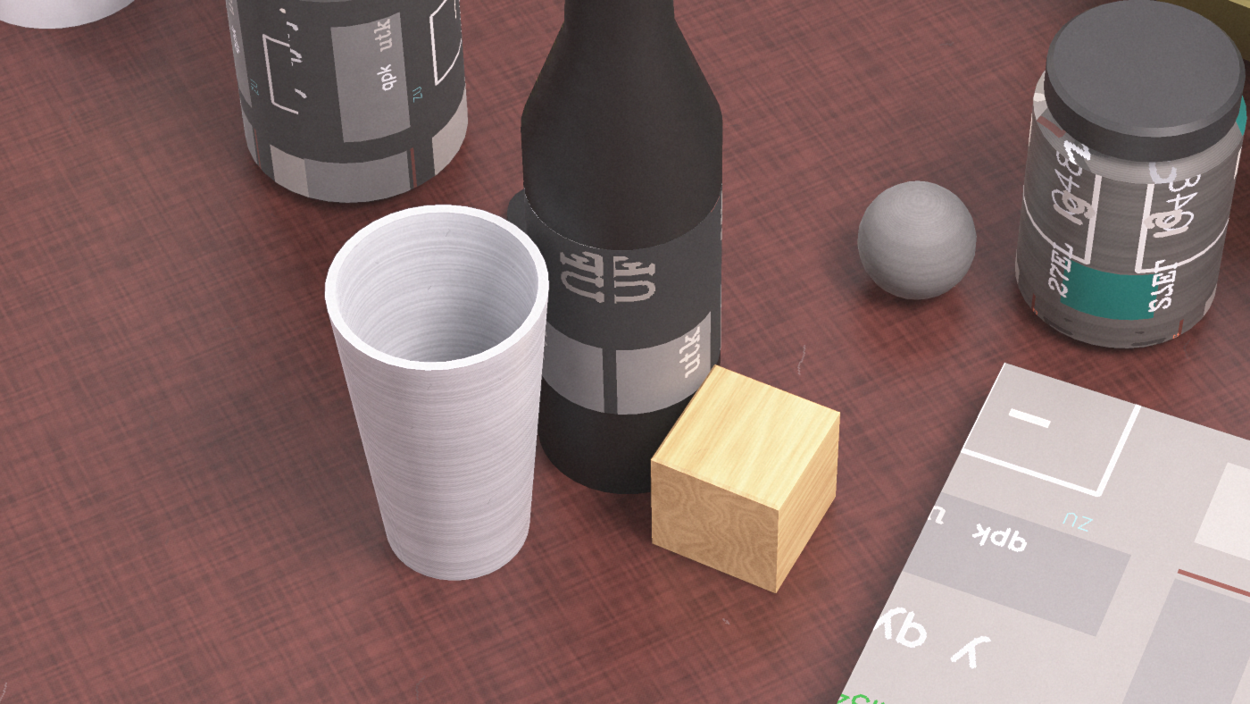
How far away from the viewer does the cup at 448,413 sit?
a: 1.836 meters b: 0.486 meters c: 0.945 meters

c

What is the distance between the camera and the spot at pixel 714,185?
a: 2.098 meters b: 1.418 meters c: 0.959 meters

c

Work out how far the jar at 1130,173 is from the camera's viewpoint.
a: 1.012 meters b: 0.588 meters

a

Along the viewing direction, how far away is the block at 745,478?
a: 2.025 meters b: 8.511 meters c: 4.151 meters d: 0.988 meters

d

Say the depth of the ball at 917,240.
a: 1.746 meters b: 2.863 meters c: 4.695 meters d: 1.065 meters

d

